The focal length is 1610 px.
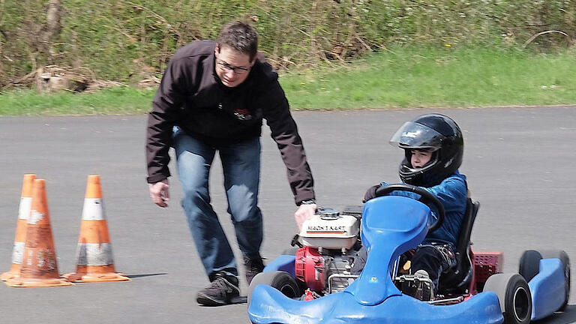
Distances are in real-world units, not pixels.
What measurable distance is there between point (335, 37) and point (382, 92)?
18.9 ft

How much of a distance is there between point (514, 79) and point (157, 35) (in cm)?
797

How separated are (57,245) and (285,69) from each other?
20074 mm

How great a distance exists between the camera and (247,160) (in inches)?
372

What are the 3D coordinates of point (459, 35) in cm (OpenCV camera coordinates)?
(352, -259, 3297)

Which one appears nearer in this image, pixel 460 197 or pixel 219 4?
pixel 460 197

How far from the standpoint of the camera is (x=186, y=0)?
33.0 m

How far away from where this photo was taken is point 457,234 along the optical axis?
8.40 metres

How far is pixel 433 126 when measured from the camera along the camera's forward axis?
849 centimetres

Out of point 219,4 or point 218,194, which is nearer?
point 218,194

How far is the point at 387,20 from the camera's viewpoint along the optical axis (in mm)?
33567

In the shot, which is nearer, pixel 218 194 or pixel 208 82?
pixel 208 82

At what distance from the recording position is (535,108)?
24.9m

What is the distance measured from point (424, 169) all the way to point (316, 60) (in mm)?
23756

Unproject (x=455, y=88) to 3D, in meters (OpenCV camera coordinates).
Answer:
(2.87, -1.25, 27.48)

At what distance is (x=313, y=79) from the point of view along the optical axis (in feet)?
98.6

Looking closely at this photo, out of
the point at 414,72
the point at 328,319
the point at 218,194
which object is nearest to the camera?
the point at 328,319

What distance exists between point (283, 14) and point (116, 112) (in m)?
8.42

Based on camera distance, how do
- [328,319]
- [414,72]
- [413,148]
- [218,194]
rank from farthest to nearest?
[414,72] > [218,194] > [413,148] > [328,319]

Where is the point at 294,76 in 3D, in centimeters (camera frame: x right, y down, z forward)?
(12, -162, 3063)

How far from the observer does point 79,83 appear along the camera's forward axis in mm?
30461

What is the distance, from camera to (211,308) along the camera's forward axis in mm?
9354

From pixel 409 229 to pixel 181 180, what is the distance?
213 centimetres
